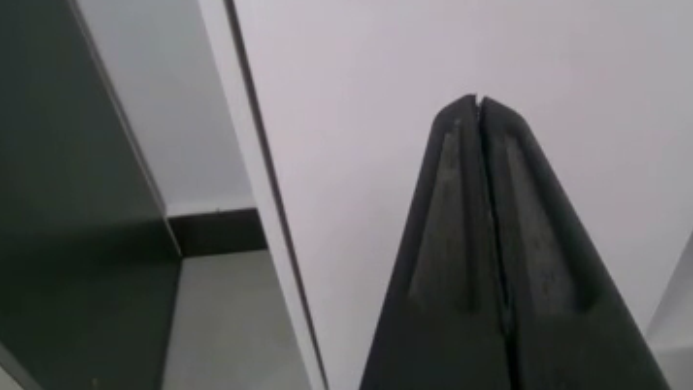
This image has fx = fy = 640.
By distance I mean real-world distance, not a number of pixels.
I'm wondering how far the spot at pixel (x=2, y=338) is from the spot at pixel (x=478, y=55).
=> 0.365 m
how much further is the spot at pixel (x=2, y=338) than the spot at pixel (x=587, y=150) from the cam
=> 0.110 m
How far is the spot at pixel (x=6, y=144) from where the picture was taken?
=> 0.470 m
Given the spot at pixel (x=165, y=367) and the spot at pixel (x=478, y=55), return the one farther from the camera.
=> The spot at pixel (x=165, y=367)
